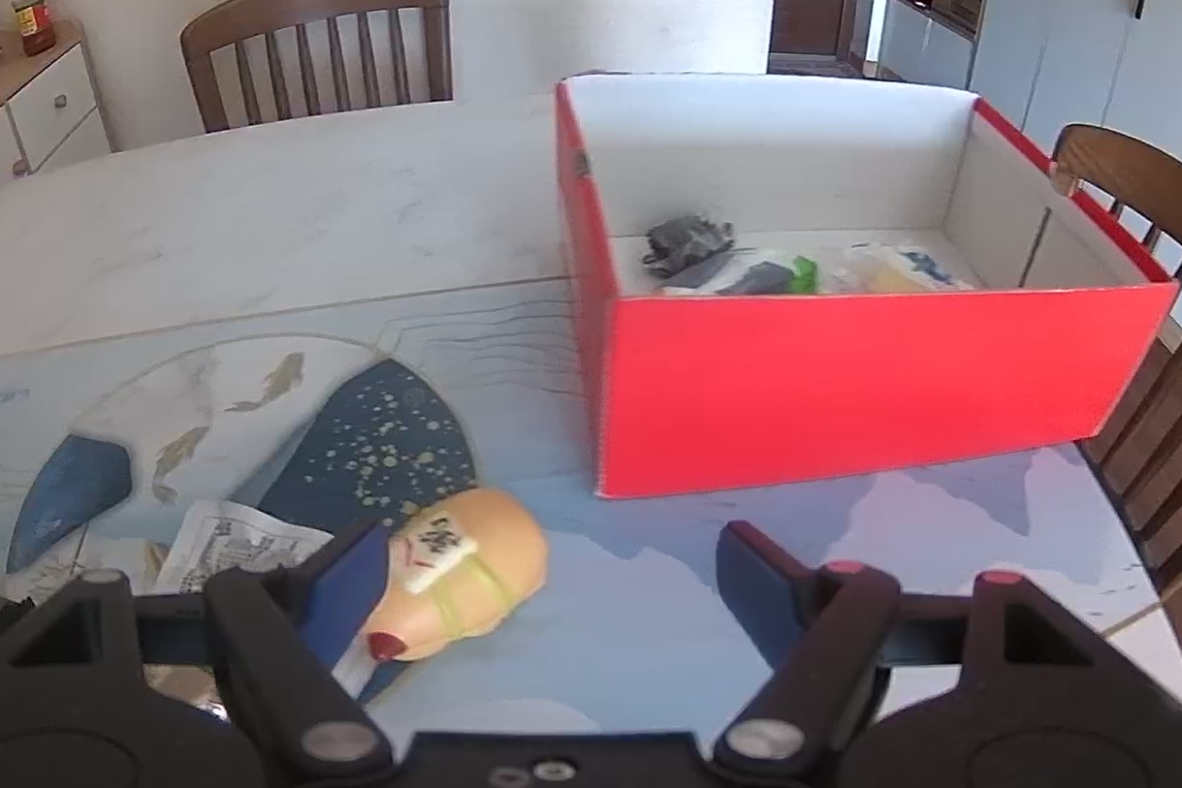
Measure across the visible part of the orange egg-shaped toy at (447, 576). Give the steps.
Real size ≈ 4.8 cm
Opposite edges: (420, 509), (472, 638)
Size in pixels = √((472 − 420)² + (638 − 509)²) = 139 px
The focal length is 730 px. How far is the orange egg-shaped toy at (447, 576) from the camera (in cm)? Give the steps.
Depth = focal length × real size / size in pixels = 730 × 4.8 / 139 = 25.2 cm
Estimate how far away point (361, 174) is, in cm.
52.8
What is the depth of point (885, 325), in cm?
23.8
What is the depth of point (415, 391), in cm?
35.5
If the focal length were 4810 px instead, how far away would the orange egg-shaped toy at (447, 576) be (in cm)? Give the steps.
Depth = focal length × real size / size in pixels = 4810 × 4.8 / 139 = 166.1 cm
